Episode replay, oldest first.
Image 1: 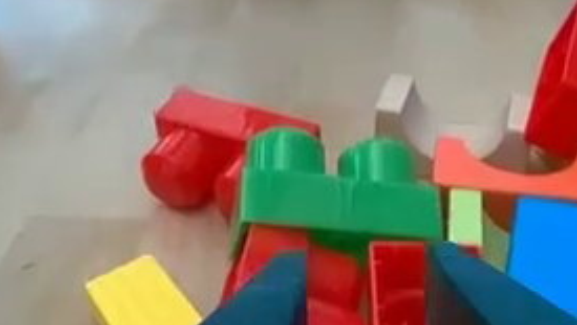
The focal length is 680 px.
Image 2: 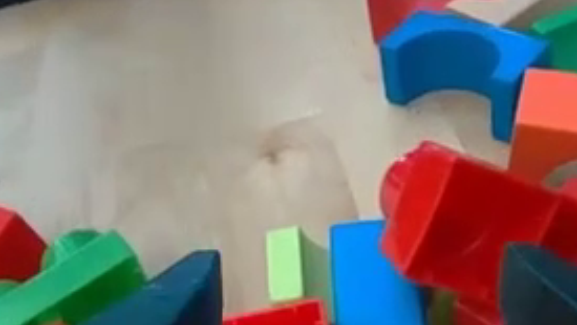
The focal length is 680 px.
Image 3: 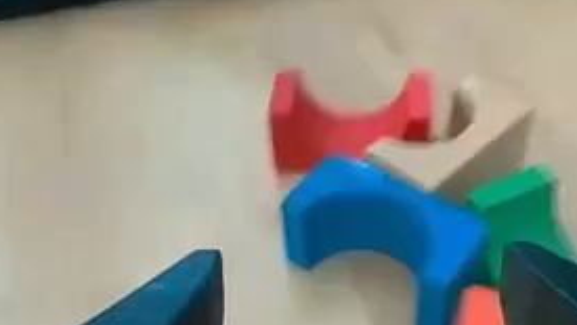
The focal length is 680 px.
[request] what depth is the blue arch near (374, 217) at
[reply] 0.220 meters.
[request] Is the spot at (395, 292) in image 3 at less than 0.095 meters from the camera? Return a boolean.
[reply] False
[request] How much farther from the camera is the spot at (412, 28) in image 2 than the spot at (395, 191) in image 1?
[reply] 0.067 meters.
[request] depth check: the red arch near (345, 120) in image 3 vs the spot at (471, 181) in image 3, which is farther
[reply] The red arch near (345, 120) in image 3.
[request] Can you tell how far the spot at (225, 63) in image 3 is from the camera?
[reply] 0.328 meters.
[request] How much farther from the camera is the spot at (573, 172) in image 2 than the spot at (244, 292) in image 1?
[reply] 0.122 meters.
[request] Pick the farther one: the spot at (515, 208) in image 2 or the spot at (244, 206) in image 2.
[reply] The spot at (244, 206) in image 2.
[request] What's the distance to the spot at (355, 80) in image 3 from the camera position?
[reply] 0.310 meters.
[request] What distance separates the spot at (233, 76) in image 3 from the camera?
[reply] 0.320 meters.
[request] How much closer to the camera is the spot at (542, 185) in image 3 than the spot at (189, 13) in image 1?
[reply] 0.199 meters.
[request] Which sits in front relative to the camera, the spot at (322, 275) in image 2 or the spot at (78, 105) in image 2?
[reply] The spot at (322, 275) in image 2.
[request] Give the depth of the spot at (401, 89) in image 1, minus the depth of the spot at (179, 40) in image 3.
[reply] -0.071 meters.
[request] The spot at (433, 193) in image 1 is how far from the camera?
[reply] 0.213 meters.
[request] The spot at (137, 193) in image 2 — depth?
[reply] 0.283 meters.
